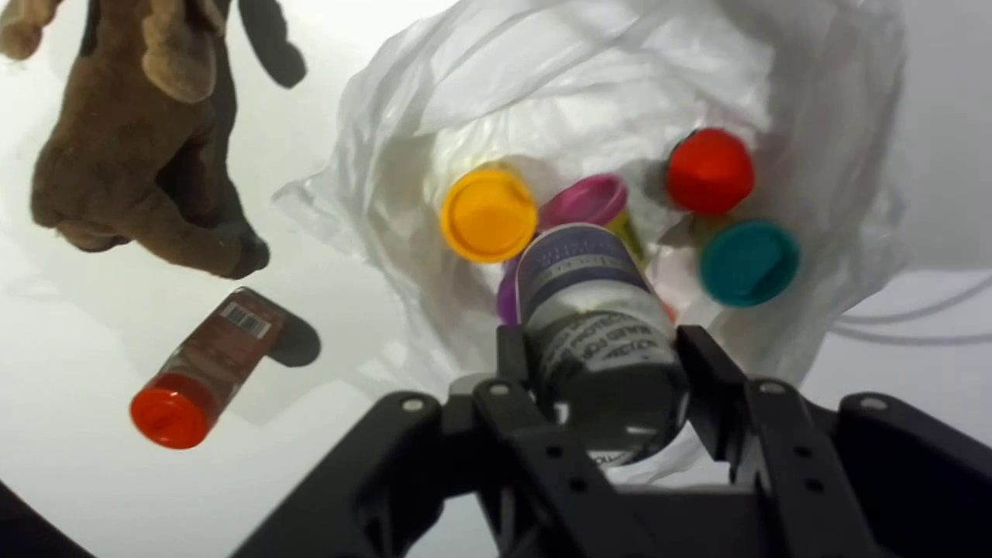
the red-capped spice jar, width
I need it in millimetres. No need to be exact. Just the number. 43
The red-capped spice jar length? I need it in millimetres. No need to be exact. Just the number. 114
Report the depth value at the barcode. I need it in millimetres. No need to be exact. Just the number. 374
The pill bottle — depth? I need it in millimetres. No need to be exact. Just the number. 153
